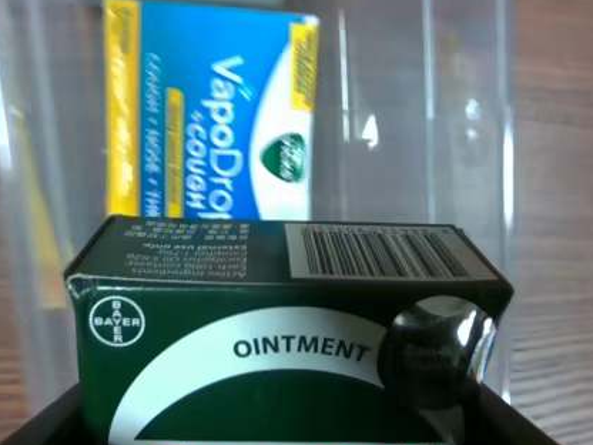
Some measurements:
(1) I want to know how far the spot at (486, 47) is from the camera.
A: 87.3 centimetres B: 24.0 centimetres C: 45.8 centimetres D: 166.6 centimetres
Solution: B
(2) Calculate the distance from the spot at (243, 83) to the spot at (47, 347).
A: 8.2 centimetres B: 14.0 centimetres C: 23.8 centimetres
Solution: B
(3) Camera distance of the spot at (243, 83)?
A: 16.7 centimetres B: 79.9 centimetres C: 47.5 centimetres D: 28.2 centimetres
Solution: A
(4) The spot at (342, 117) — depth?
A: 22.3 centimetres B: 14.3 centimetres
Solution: A
